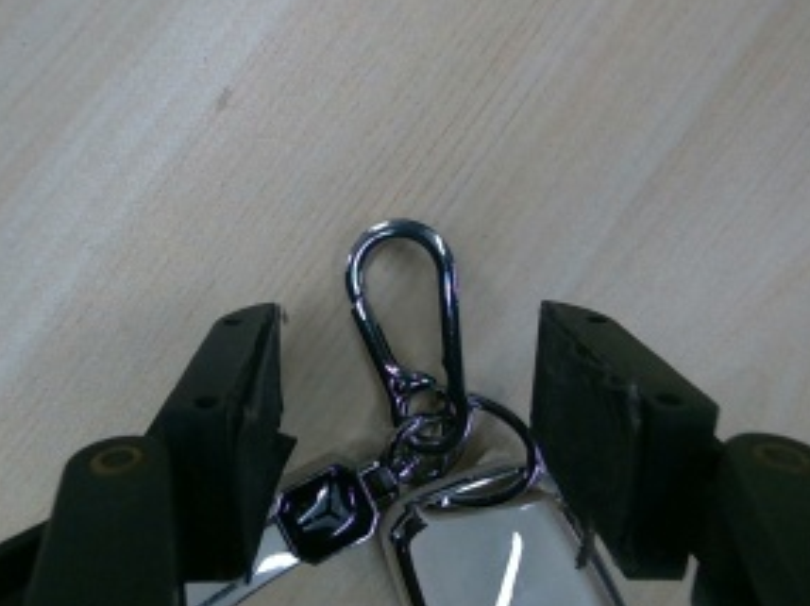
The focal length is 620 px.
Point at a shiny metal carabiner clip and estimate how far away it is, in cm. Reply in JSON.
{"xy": [437, 437], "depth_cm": 11.8}
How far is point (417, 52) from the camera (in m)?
0.122
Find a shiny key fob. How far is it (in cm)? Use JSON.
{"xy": [494, 581], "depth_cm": 11.7}
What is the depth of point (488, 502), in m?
0.117
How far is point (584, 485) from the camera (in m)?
0.084
